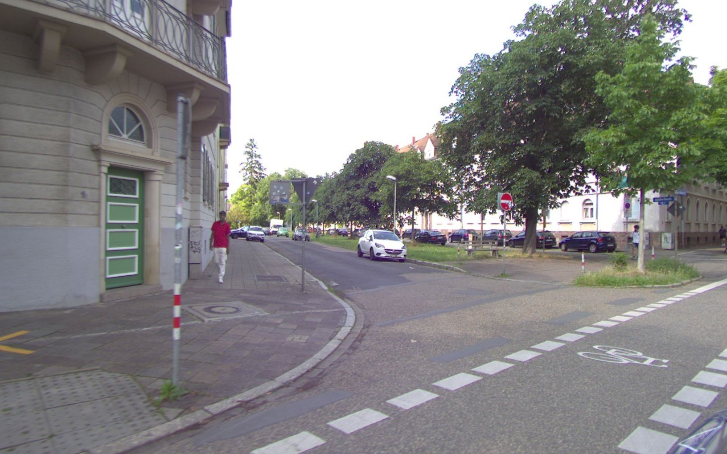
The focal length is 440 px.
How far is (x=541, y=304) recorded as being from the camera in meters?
9.09

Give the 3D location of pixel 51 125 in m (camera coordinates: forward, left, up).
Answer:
(7.01, 5.15, 1.61)

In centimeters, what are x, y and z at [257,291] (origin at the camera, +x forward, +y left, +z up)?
(995, 241, -140)

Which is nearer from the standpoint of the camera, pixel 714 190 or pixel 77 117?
pixel 77 117

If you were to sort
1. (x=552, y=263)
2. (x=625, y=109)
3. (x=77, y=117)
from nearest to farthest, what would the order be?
(x=77, y=117) → (x=625, y=109) → (x=552, y=263)

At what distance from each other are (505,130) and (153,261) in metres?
18.2

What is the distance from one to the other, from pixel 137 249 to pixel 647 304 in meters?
10.3

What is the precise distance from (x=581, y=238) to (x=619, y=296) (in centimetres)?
2277

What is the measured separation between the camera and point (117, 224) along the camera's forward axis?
8.43m

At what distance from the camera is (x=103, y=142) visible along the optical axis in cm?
771

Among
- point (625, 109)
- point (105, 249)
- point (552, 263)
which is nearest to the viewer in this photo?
point (105, 249)

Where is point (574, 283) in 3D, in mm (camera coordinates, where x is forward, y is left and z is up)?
(12976, -5985, -1540)

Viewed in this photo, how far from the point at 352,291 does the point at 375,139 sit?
31274 mm

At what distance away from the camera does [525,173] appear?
23.0 m

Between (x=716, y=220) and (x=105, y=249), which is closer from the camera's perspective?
(x=105, y=249)

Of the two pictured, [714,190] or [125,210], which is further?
[714,190]

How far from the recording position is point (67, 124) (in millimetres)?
7132

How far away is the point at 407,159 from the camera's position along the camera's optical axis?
106 ft

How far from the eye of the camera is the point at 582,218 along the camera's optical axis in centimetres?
3647

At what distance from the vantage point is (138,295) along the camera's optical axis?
834 cm

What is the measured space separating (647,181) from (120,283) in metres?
14.7

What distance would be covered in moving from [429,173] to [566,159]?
10215 millimetres

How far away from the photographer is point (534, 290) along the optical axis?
11.2 metres
